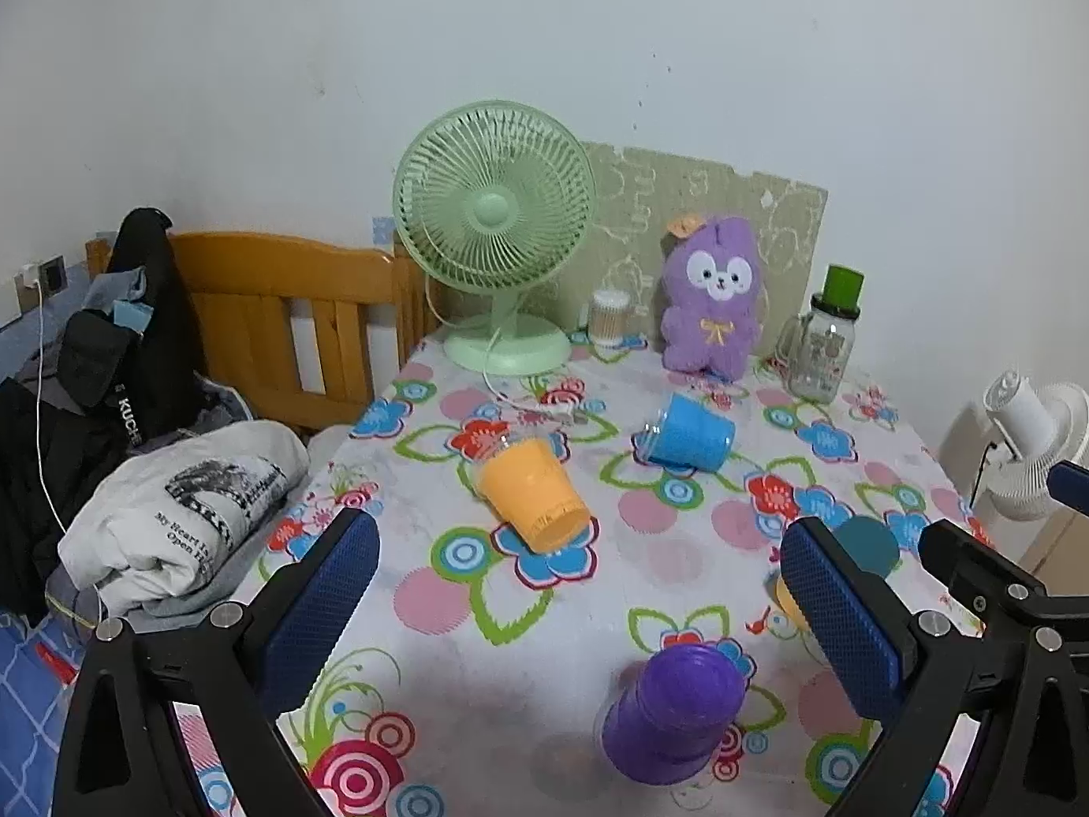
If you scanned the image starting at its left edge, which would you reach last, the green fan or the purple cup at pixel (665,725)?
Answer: the purple cup
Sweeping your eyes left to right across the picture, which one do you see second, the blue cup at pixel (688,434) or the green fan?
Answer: the blue cup
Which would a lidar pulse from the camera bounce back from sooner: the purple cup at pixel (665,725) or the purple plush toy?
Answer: the purple cup
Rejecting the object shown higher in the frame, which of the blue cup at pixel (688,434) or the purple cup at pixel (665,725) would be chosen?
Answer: the purple cup
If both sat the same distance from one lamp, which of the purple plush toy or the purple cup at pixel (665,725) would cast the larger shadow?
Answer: the purple plush toy
